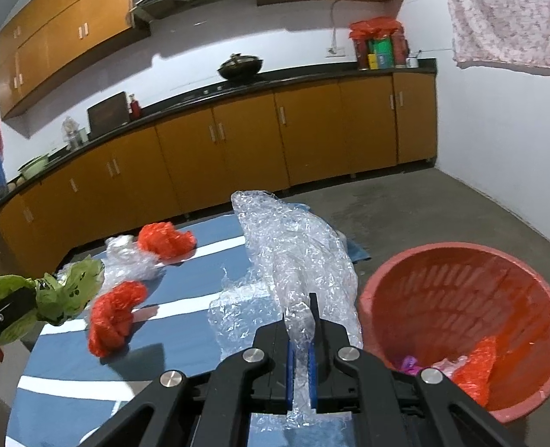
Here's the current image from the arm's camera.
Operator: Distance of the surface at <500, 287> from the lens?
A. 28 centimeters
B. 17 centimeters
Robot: A. 28 centimeters
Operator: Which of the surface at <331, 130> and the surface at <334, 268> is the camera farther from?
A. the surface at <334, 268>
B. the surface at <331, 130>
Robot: B. the surface at <331, 130>
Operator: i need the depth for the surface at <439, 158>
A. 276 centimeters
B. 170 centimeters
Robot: B. 170 centimeters
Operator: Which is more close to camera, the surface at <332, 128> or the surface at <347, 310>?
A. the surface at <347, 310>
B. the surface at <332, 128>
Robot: A. the surface at <347, 310>
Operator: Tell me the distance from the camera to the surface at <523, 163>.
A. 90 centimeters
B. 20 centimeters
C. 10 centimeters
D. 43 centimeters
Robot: A. 90 centimeters
